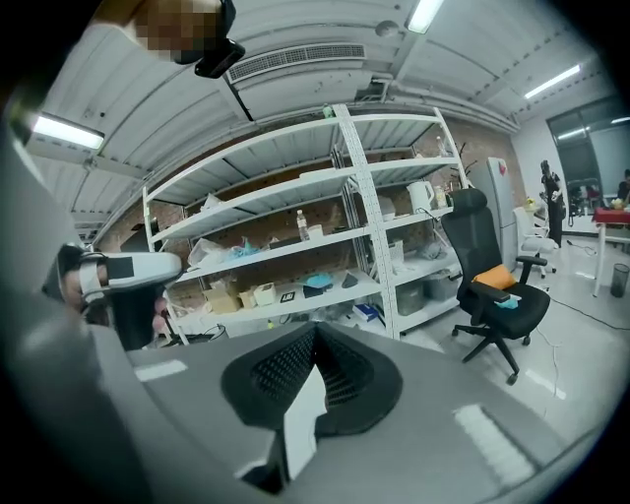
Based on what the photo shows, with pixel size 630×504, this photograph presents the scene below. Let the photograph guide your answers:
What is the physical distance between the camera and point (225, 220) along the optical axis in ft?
4.386

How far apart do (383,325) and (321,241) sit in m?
0.883

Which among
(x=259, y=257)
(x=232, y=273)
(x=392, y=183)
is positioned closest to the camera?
(x=259, y=257)

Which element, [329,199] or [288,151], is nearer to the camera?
[288,151]

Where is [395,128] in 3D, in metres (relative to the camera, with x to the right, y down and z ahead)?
(0.690, -1.056, 0.980)

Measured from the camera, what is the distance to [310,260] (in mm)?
1585

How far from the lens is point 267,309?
1030 millimetres

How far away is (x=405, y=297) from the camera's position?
105.4 centimetres

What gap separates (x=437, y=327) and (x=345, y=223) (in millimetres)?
1320

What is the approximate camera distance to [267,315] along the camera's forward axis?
0.997 metres

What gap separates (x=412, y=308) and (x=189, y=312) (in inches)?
86.02

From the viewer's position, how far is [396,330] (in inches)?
38.66

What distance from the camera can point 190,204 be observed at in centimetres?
146.9

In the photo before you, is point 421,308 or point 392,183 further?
point 392,183

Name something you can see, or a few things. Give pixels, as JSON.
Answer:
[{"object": "black office chair", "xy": [528, 308]}]

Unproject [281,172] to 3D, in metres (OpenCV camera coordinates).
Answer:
(-0.372, -0.831, 1.466)

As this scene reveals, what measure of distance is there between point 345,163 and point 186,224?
1.593 meters

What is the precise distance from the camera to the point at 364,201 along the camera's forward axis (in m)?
0.905
